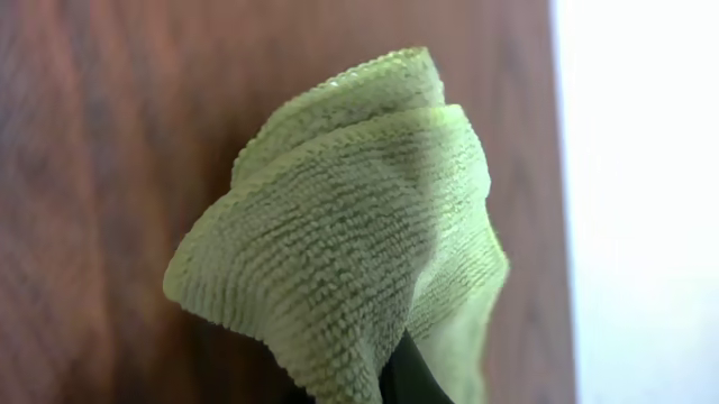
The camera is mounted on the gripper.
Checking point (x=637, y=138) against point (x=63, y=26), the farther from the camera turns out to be point (x=637, y=138).
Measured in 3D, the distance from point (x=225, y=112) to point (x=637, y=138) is 14 in.
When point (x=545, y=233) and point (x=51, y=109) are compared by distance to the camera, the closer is point (x=51, y=109).
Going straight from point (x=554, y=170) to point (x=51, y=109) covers 14 in.
